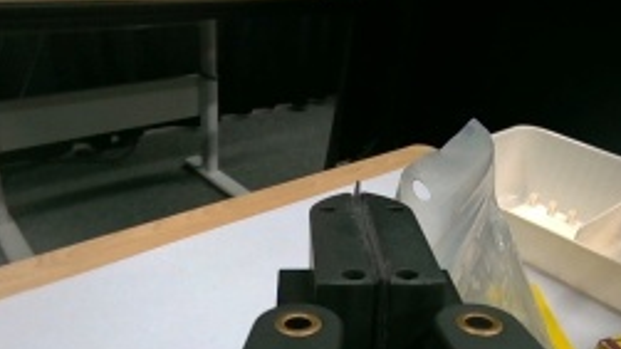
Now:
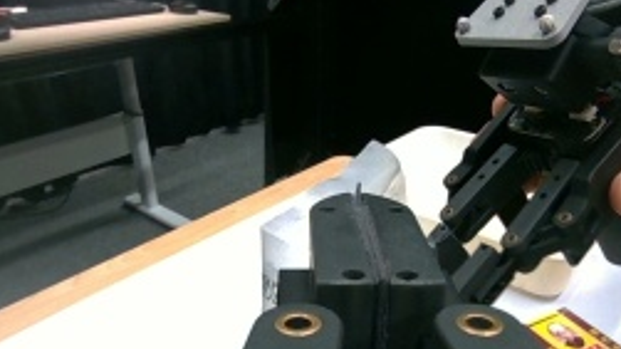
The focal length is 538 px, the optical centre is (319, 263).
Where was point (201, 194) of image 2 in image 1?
[261, 166]
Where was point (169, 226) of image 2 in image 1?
[227, 193]
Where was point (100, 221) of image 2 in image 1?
[159, 178]
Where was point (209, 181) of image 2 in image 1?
[269, 155]
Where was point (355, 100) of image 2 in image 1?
[433, 92]
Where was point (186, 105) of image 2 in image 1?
[258, 76]
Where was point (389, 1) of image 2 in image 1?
out of view
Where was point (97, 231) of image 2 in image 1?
[156, 187]
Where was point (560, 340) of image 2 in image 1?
out of view
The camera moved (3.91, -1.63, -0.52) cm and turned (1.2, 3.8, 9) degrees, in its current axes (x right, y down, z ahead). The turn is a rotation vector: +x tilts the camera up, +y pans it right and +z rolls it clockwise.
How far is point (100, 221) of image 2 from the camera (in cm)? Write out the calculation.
In image 1: (159, 178)
Lens distortion: small
Without the rotation = (159, 178) rotated by (-1.2, -3.8, -9) degrees = (109, 217)
Parallax in x = 109 - 100 = 9 px, too small to triangulate
Estimated depth ≈ 204.7 cm
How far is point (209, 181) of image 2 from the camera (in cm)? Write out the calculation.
In image 1: (269, 155)
Lens distortion: small
Without the rotation = (269, 155) rotated by (-1.2, -3.8, -9) degrees = (218, 178)
Parallax in x = 218 - 209 = 9 px, too small to triangulate
Estimated depth ≈ 235.5 cm
